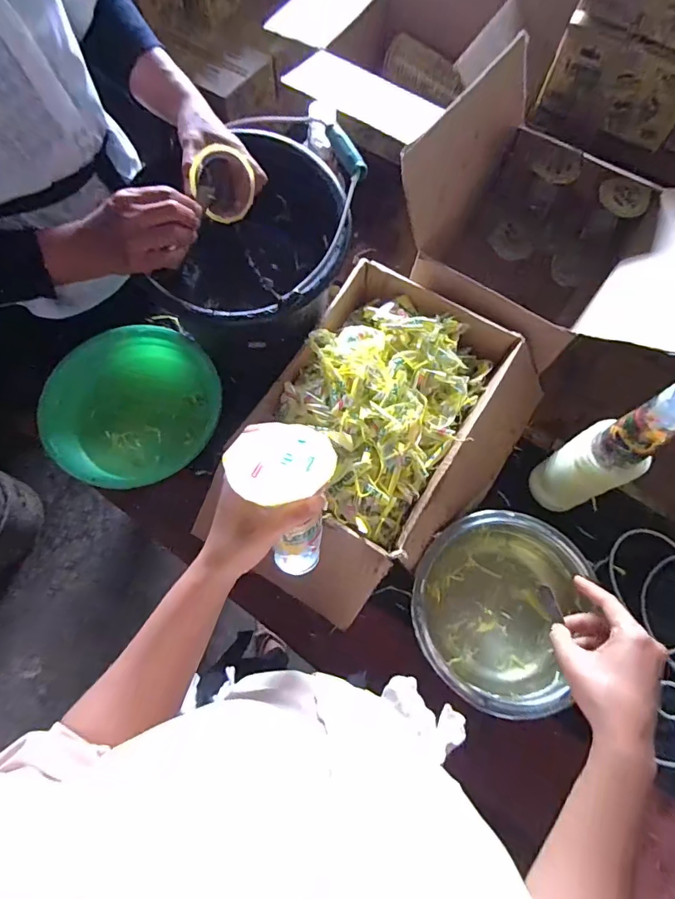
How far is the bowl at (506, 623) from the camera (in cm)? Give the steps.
Endpoints: (502, 510), (502, 719)
True size: about 26.3 cm
Apparent size = 719 - 510 = 209 px
Focal length: about 470 px
Distance = focal length * true size / apparent size = 470 * 26.3 / 209 = 59.1 cm
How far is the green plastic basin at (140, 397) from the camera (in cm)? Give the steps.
Endpoints: (37, 407), (221, 407)
True size: about 25.5 cm
Apparent size = 221 - 37 = 184 px
Distance = focal length * true size / apparent size = 470 * 25.5 / 184 = 65.1 cm
